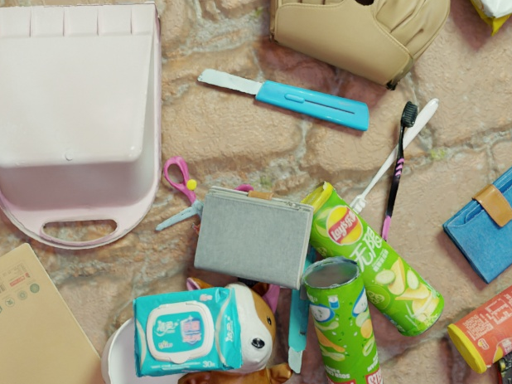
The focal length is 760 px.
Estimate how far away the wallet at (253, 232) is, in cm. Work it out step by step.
Edge pixels: (199, 226), (308, 247)
Physical span: about 13.2 cm
Span in the image = sqrt((308 - 199)^2 + (247 - 226)^2) = 111 px
Depth = focal length * physical span / span in the image = 760 * 13.2 / 111 = 90.4 cm
